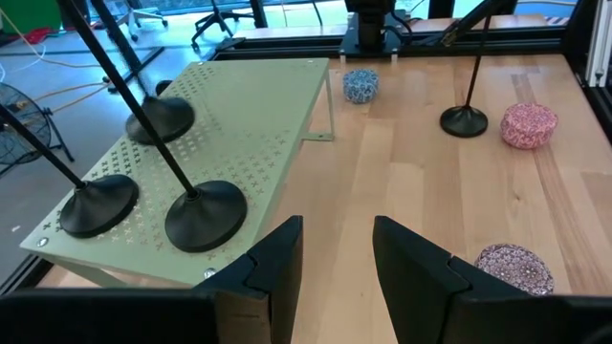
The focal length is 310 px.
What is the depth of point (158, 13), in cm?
354.3
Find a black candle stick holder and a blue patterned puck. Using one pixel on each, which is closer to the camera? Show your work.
Black candle stick holder: at (207, 213), depth ≈ 24.2 cm
Blue patterned puck: at (360, 80), depth ≈ 54.7 cm
Compare the depths: 24.2 < 54.7
Answer: black candle stick holder
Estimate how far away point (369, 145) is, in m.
0.490
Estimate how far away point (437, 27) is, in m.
0.694
